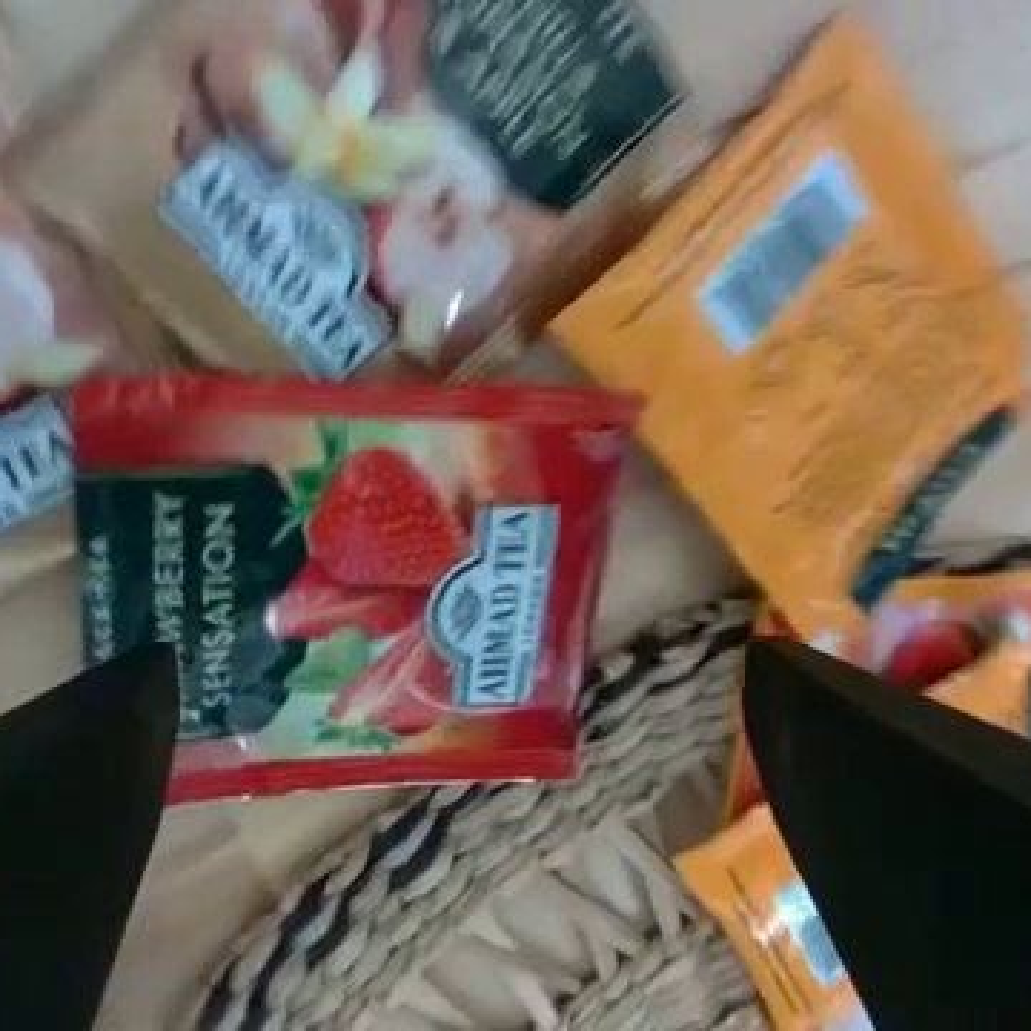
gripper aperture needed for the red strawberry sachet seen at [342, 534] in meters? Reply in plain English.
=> Close to 0.073 m.
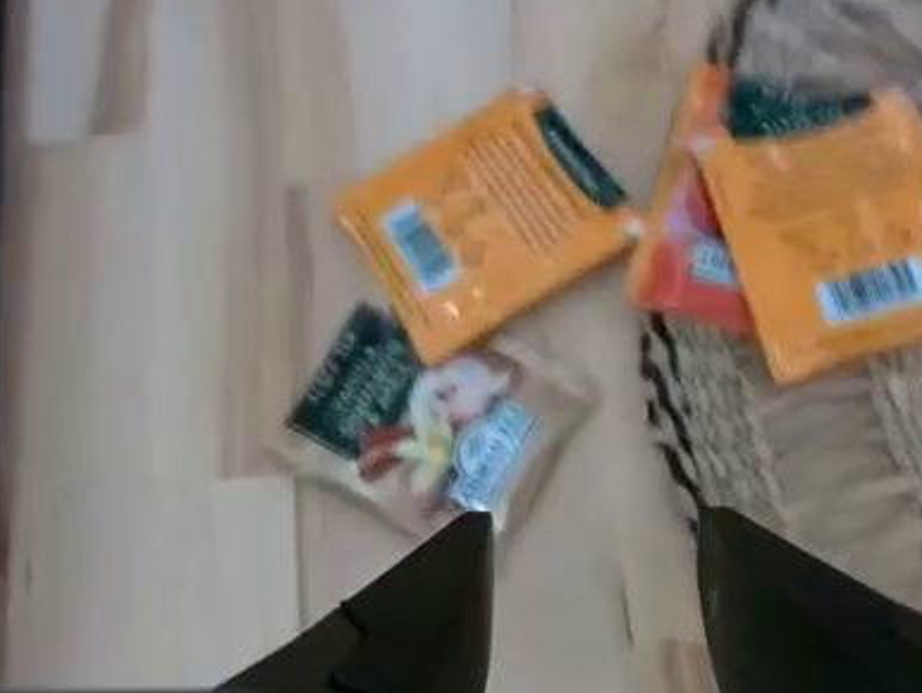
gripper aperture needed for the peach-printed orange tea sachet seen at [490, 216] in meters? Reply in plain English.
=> Close to 0.073 m.
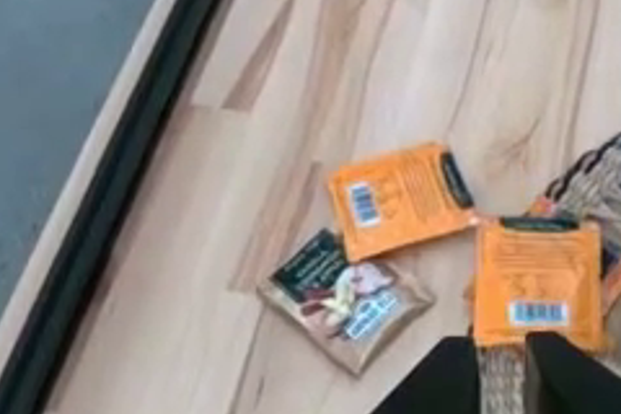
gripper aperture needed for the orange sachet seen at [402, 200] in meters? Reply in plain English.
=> Close to 0.074 m.
